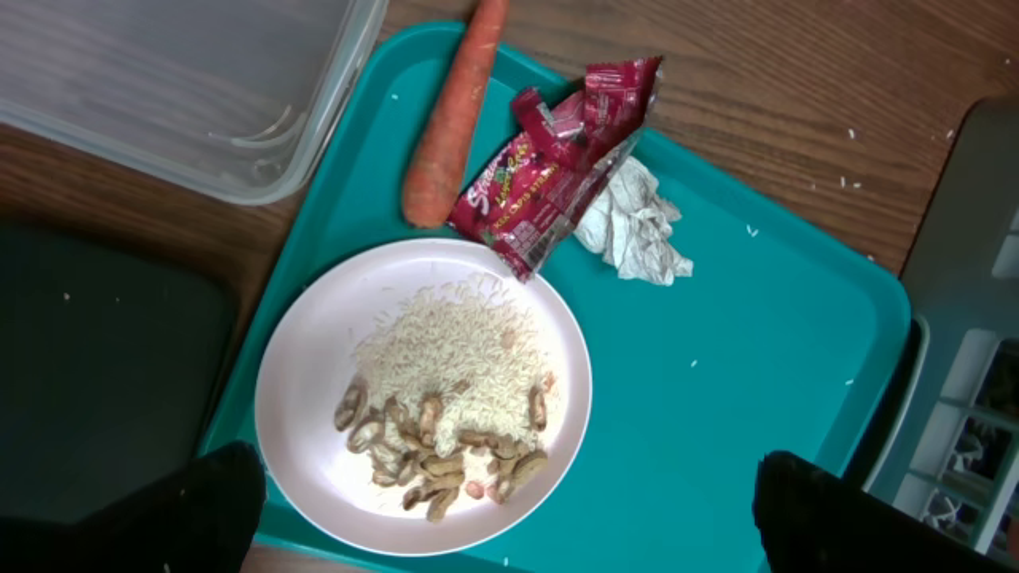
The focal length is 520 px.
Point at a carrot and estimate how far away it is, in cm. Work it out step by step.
Position in the image: (437, 167)
Endpoints: (434, 106), (476, 117)
Size in pixels = √((476 - 434)² + (117 - 106)²) = 43 px
Physical size ≈ 2.1 cm
Distance = focal length × physical size / size in pixels = 520 × 2.1 / 43 = 25.4 cm
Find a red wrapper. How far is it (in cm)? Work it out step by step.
Position in the image: (518, 212)
Endpoints: (485, 244), (617, 64)
Size in pixels = √((617 - 485)² + (244 - 64)²) = 223 px
Physical size ≈ 11.1 cm
Distance = focal length × physical size / size in pixels = 520 × 11.1 / 223 = 25.9 cm
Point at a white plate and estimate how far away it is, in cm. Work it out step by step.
Position in the image: (309, 366)
Endpoints: (344, 542), (498, 260)
Size in pixels = √((498 - 344)² + (542 - 260)²) = 321 px
Physical size ≈ 18.1 cm
Distance = focal length × physical size / size in pixels = 520 × 18.1 / 321 = 29.3 cm
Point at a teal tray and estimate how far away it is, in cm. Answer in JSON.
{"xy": [787, 315], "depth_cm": 36.3}
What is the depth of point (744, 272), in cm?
34.9
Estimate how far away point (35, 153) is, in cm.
24.3
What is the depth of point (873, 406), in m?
0.38
